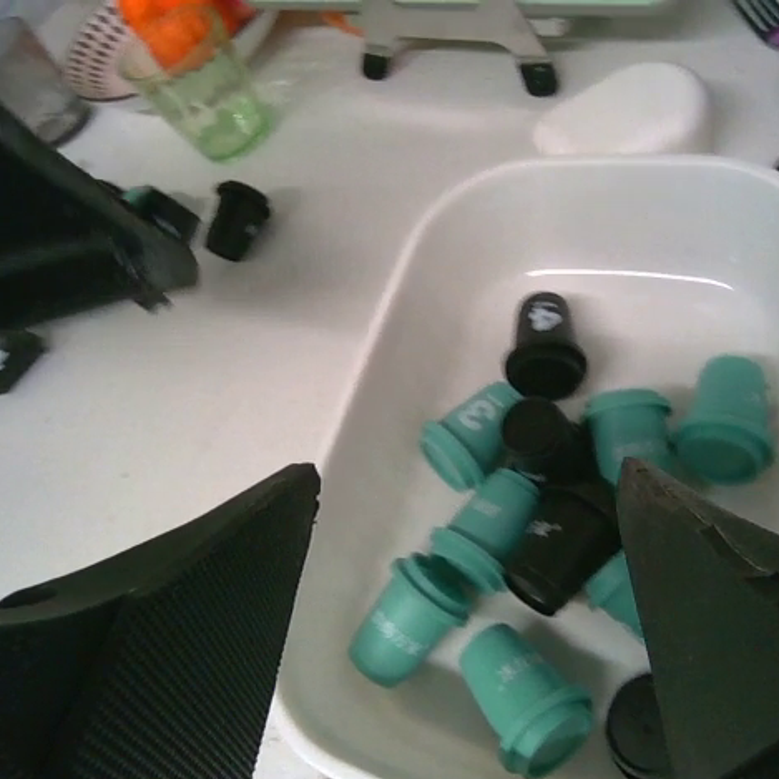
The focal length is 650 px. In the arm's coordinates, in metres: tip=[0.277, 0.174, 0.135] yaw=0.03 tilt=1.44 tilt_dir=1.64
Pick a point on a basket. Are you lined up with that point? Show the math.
Basket: at (645, 233)
Where the gripper would land, going straight down: (536, 592)
Offset right in the picture ≈ 0.060 m
Offset up in the picture ≈ 0.154 m
Picture right, in the arm's axes = (cos(yaw), sin(yaw)) = (cos(0.03), sin(0.03)) = (1.000, 0.030)
Picture up, in the arm's axes = (-sin(yaw), cos(yaw)) = (-0.030, 1.000)
Move = offset right * picture right + offset up * picture up = 0.060 * (1.000, 0.030) + 0.154 * (-0.030, 1.000) = (0.055, 0.156) m
New position = tip + move = (0.277, 0.174) + (0.055, 0.156) = (0.332, 0.330) m
Length of the move = sqrt(0.055^2 + 0.156^2) = 0.165 m
Lined up (within 0.02 m)? 0.165 >= 0.02, so no
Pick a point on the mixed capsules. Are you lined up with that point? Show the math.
Mixed capsules: at (504, 515)
Where the gripper would land, going straight down: (536, 592)
Offset right in the picture ≈ -0.011 m
Offset up in the picture ≈ 0.032 m
Picture right, in the arm's axes = (cos(yaw), sin(yaw)) = (cos(0.03), sin(0.03)) = (1.000, 0.030)
Picture up, in the arm's axes = (-sin(yaw), cos(yaw)) = (-0.030, 1.000)
Move = offset right * picture right + offset up * picture up = -0.011 * (1.000, 0.030) + 0.032 * (-0.030, 1.000) = (-0.012, 0.032) m
New position = tip + move = (0.277, 0.174) + (-0.012, 0.032) = (0.265, 0.206) m
Length of the move = sqrt((-0.012)^2 + 0.032^2) = 0.034 m
Lined up (within 0.02 m)? 0.034 >= 0.02, so no
